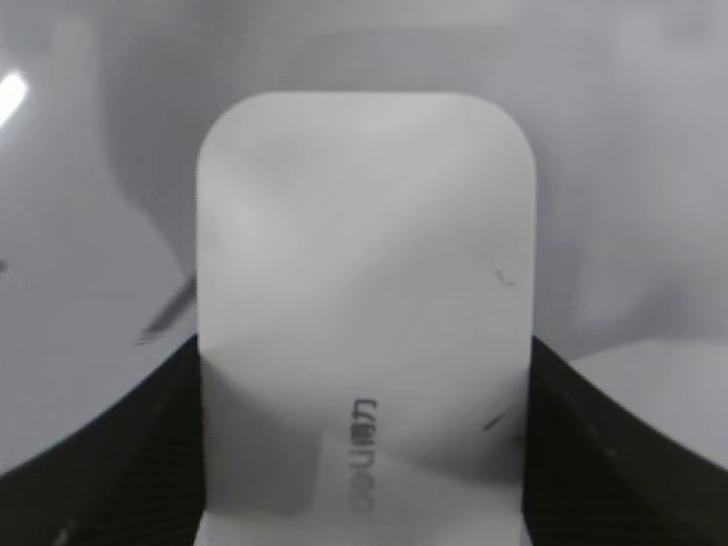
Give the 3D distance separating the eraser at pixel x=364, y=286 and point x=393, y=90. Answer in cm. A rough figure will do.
It's about 5 centimetres.
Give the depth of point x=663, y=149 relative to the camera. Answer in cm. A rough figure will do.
Approximately 13 centimetres.
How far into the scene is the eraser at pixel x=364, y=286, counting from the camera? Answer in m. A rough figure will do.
I'd say 0.10 metres.
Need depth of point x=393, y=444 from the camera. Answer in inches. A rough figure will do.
About 4 inches from the camera.
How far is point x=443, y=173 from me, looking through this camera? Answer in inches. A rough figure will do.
Depth: 4 inches.
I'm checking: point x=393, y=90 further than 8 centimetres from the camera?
yes
